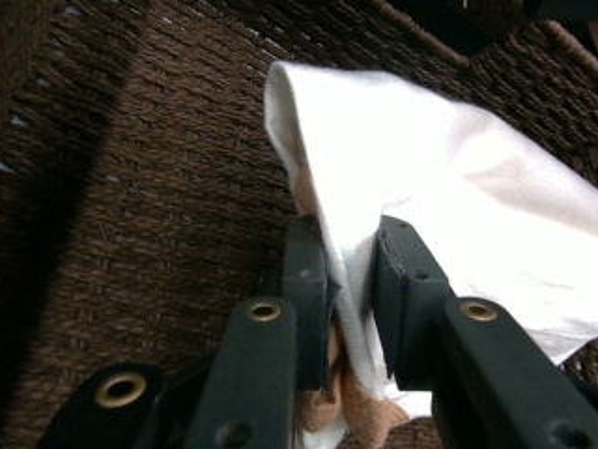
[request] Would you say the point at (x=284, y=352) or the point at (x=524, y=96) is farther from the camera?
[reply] the point at (x=524, y=96)
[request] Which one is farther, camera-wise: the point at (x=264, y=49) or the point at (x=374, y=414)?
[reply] the point at (x=264, y=49)
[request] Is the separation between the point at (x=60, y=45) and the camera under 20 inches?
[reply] yes
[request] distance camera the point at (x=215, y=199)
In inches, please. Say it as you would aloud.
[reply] eight inches
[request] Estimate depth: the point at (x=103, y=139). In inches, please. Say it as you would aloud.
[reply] eight inches
